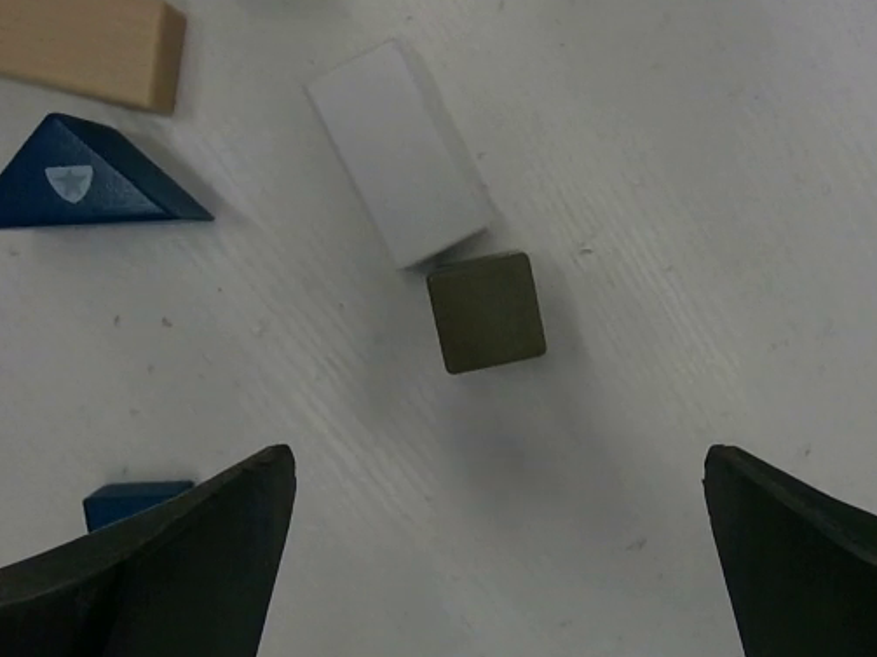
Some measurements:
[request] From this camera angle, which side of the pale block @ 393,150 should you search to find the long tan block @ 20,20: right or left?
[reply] left
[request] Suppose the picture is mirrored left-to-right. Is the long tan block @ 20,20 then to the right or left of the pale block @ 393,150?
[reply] right
